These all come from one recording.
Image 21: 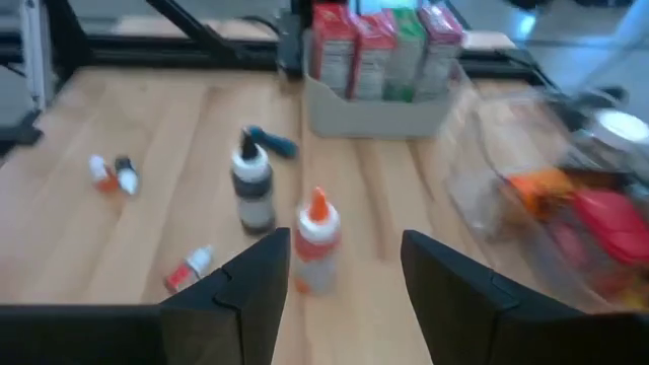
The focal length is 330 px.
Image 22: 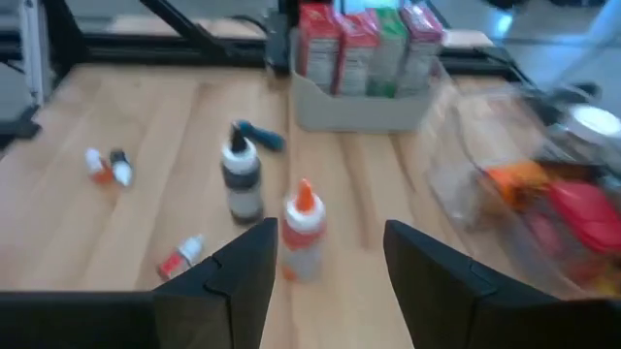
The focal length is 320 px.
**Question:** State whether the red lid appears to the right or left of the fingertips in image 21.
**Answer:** right

